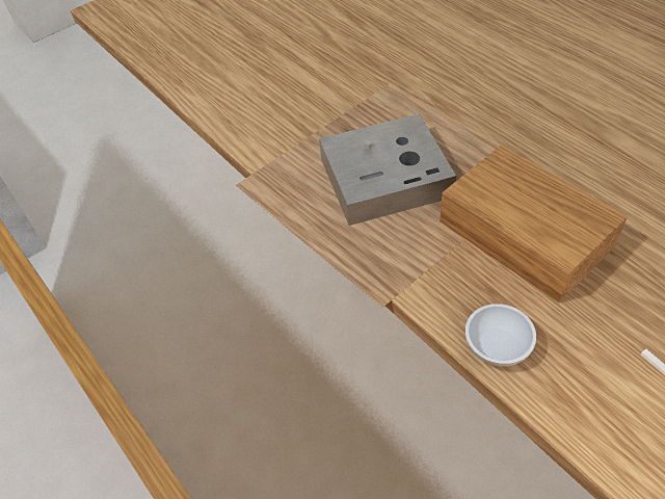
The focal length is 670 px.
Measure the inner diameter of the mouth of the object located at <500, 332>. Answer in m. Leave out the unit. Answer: 0.079
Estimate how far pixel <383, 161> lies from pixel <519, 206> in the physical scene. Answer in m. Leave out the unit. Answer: 0.219
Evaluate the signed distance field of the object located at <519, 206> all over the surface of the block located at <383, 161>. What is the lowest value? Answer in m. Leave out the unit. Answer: 0.017
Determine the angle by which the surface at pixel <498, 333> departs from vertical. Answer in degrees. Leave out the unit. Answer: 88
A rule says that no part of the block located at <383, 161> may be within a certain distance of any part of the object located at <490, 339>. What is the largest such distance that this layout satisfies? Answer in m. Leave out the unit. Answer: 0.216
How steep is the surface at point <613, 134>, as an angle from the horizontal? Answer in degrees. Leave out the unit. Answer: 0
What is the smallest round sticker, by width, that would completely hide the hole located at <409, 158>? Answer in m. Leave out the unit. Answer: 0.032
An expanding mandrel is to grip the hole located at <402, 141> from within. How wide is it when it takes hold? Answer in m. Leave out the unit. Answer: 0.020
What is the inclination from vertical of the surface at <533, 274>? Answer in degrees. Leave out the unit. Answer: 0
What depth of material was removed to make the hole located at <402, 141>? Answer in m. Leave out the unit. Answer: 0.014
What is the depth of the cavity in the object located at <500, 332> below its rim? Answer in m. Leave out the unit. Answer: 0.027
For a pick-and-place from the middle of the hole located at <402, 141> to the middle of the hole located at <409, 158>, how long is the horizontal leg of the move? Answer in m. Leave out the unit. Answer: 0.041
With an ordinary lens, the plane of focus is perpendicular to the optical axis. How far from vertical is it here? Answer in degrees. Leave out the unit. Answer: 51
